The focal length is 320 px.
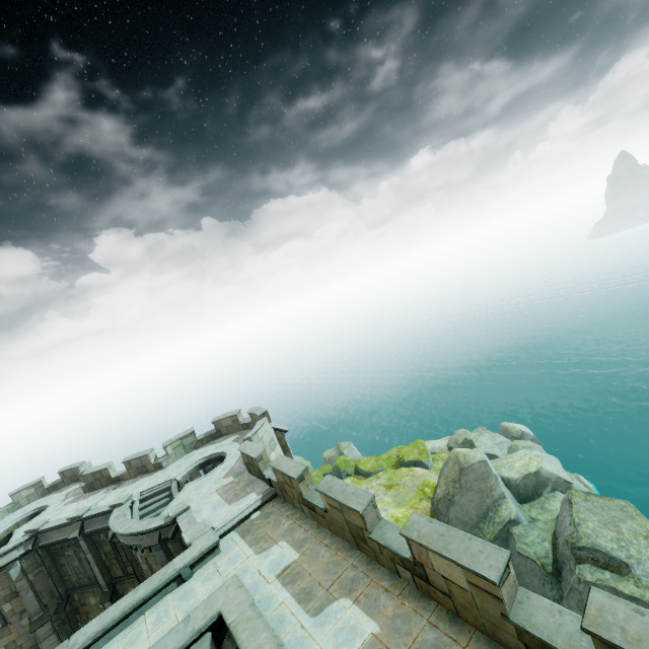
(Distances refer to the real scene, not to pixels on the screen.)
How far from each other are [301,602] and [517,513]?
17.1 m

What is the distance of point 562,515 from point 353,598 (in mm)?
15382

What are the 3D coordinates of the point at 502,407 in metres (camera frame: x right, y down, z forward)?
(30.80, 14.30, 56.16)

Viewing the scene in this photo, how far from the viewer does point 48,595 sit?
66.9ft

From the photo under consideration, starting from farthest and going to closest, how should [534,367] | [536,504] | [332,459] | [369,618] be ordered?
[534,367], [332,459], [536,504], [369,618]

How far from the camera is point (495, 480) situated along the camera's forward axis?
2106 cm

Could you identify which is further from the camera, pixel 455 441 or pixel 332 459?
pixel 332 459

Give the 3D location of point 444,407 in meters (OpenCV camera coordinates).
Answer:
(24.05, 16.54, 64.94)

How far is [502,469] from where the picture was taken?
22719 mm

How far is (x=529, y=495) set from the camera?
2148 cm

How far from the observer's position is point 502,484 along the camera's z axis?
2136 cm

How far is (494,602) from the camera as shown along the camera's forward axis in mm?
6125

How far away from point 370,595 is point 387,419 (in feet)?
202

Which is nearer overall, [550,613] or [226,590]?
[550,613]

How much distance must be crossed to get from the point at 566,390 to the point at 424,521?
209ft

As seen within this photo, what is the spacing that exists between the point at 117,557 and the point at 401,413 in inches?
2237

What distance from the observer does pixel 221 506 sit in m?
14.9

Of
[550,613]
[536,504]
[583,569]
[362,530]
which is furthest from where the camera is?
[536,504]

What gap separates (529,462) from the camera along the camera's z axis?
73.8ft

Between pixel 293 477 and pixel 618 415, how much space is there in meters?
49.9

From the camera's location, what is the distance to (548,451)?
40.7 metres

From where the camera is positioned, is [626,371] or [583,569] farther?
[626,371]

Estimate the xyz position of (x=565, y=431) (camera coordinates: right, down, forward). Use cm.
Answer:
(3208, 1425, 4322)
